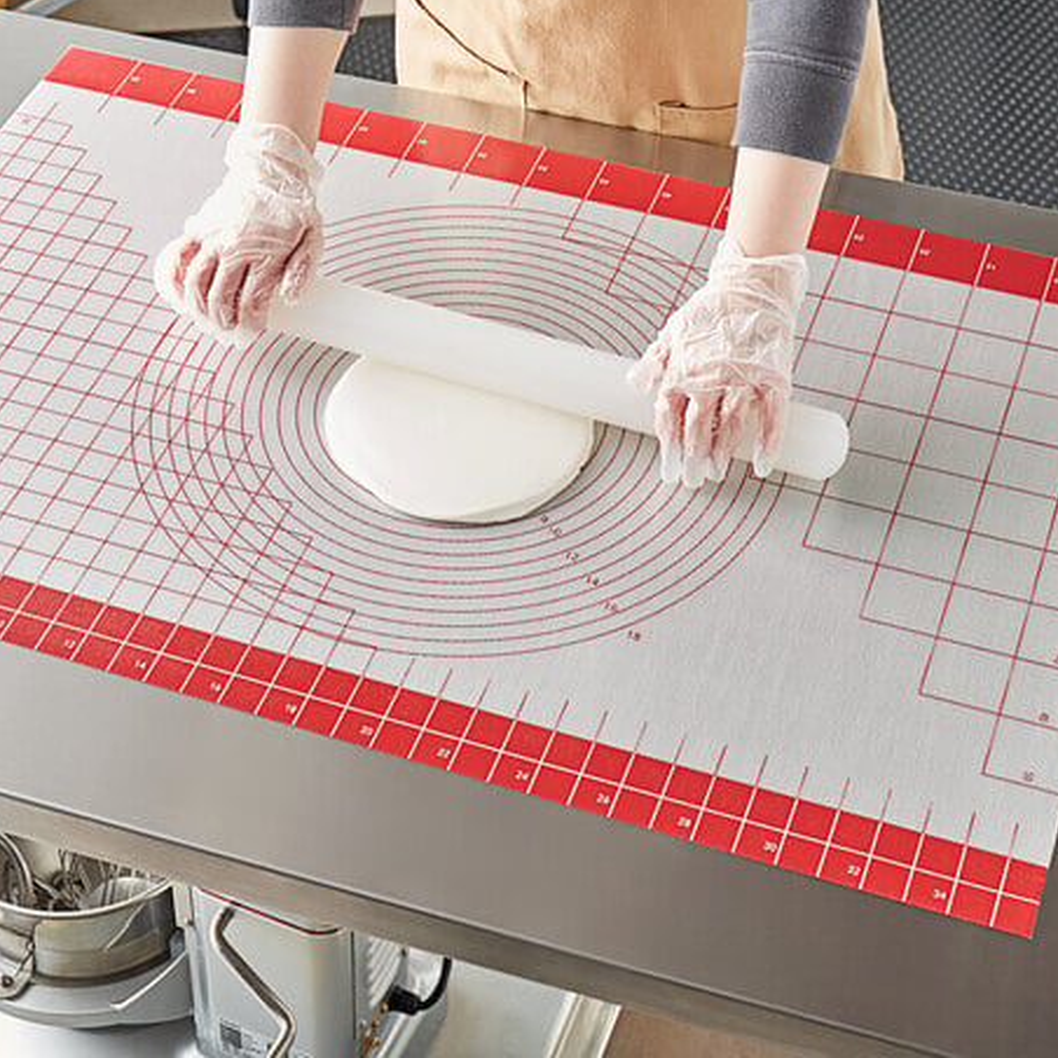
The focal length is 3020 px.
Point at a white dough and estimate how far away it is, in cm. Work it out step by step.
Position in the image: (450, 445)
Edge pixels: (324, 420), (579, 471)
Size in pixels = √((579 − 324)² + (471 − 420)²) = 260 px
True size ≈ 19.1 cm
Depth = focal length × true size ÷ size in pixels = 3020 × 19.1 ÷ 260 = 221.9 cm
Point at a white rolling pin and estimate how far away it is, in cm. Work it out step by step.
Position in the image: (518, 363)
Edge pixels: (275, 307), (846, 452)
Size in pixels = √((846 − 275)² + (452 − 307)²) = 589 px
True size ≈ 43.8 cm
Depth = focal length × true size ÷ size in pixels = 3020 × 43.8 ÷ 589 = 224.6 cm
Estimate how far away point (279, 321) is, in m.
2.28
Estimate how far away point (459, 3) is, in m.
2.60
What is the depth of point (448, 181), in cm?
244.0
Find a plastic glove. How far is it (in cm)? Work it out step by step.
Position in the image: (726, 366)
Edge pixels: (686, 485), (761, 258)
Size in pixels = √((761 − 686)² + (485 − 258)²) = 239 px
True size ≈ 17.3 cm
Depth = focal length × true size ÷ size in pixels = 3020 × 17.3 ÷ 239 = 218.6 cm
